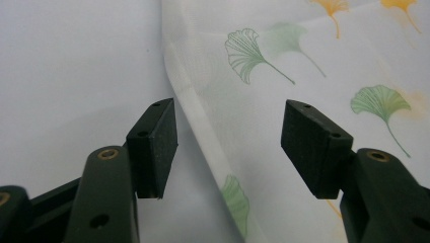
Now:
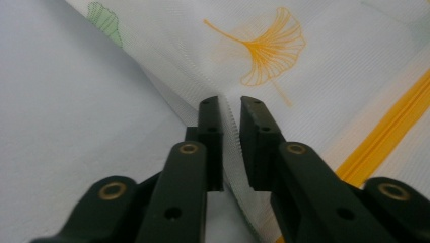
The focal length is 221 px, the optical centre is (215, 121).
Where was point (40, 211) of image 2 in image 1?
out of view
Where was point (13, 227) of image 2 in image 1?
out of view
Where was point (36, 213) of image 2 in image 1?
out of view
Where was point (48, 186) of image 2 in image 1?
out of view
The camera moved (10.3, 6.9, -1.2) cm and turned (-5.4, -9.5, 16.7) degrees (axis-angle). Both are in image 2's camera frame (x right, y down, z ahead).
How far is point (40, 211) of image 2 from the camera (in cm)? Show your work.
Same point in image 1: out of view, so can't triangulate
Depth ≈ 10.3 cm
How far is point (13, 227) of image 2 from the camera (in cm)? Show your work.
Same point in image 1: out of view, so can't triangulate
Depth ≈ 10.1 cm
